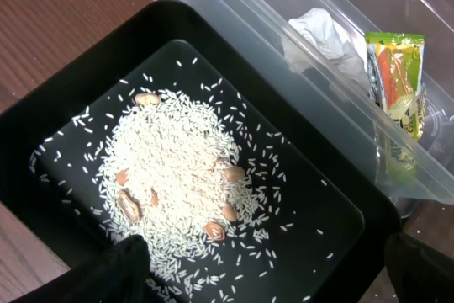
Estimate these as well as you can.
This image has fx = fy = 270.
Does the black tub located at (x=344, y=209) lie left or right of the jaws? right
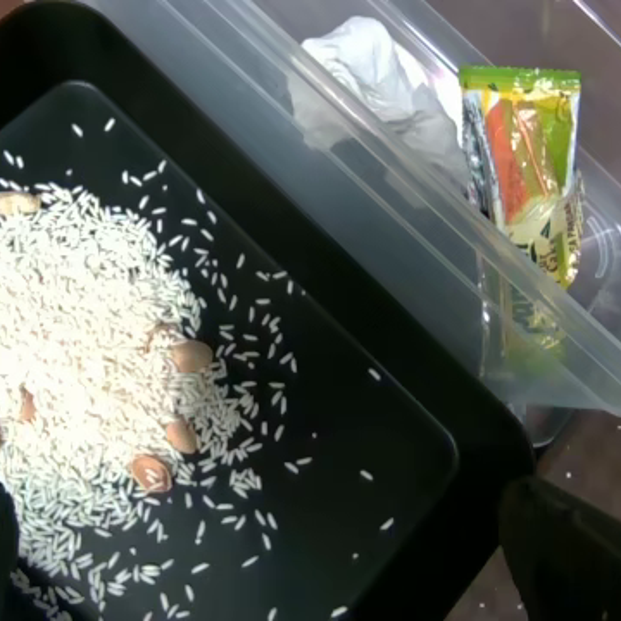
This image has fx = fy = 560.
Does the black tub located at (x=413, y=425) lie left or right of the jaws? right
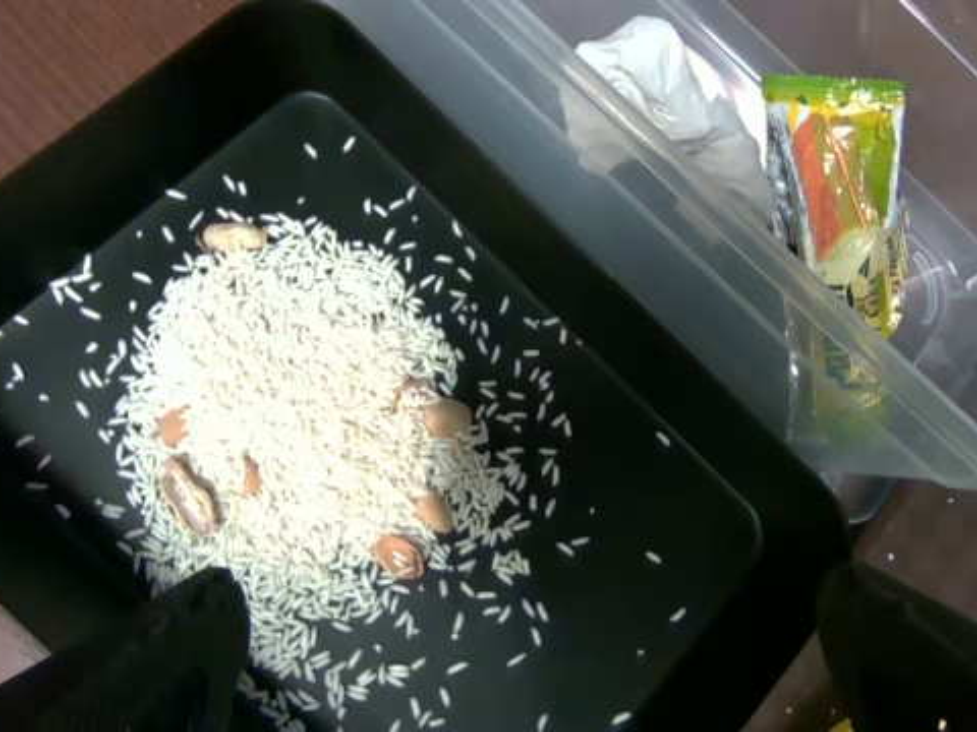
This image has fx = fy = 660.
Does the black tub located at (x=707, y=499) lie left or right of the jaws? right
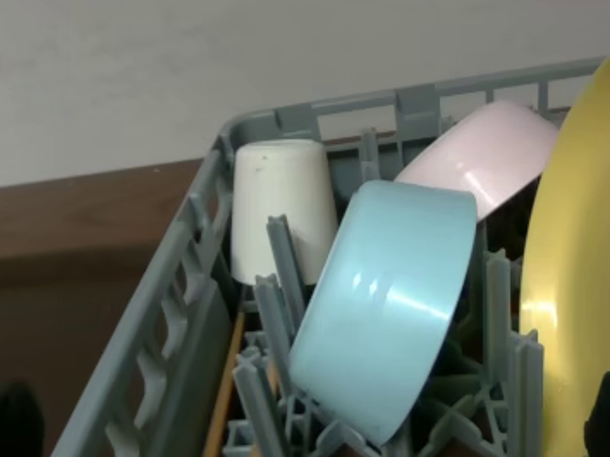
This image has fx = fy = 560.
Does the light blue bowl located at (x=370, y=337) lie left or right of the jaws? right
